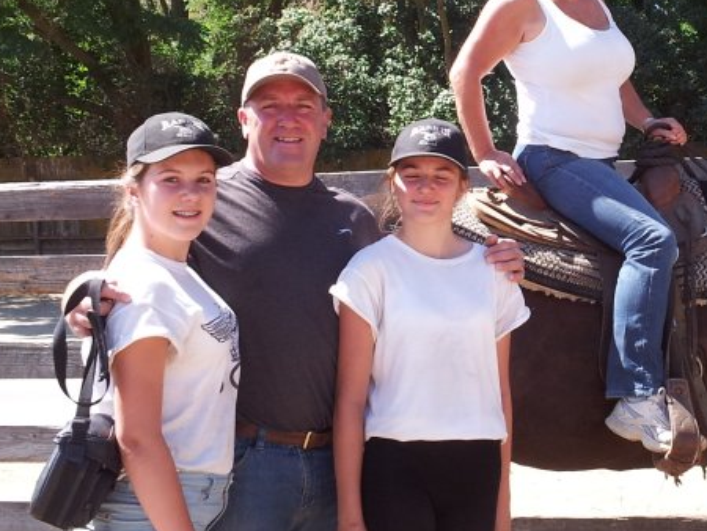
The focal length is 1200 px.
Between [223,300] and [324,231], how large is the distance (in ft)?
1.07

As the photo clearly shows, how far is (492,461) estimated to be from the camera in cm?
298

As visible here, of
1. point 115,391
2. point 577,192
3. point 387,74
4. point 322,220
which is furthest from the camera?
point 387,74

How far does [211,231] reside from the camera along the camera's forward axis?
10.0 feet

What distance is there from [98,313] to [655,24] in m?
17.7

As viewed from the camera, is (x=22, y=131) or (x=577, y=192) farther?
(x=22, y=131)

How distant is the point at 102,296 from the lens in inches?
103

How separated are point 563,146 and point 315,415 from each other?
55.0 inches

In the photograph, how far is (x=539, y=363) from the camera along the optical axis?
13.1ft

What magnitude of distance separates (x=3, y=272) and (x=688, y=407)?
9.60ft

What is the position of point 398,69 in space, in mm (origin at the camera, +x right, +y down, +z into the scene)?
(747, -3298, 20092)

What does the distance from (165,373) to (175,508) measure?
293mm

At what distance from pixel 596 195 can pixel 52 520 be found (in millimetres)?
1955

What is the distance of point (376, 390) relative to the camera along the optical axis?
295cm

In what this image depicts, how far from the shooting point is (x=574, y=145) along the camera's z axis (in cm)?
389

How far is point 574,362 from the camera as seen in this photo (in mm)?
3972

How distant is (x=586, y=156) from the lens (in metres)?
3.93

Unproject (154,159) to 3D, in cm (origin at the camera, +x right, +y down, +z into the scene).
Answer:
(-44, -24, 275)

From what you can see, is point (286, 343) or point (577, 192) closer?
point (286, 343)

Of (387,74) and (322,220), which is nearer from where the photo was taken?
(322,220)

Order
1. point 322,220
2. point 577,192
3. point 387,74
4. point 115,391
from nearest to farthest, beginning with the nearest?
point 115,391
point 322,220
point 577,192
point 387,74

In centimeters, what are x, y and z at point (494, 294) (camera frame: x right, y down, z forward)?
(35, 7, 300)

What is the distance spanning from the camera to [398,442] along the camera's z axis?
9.57ft
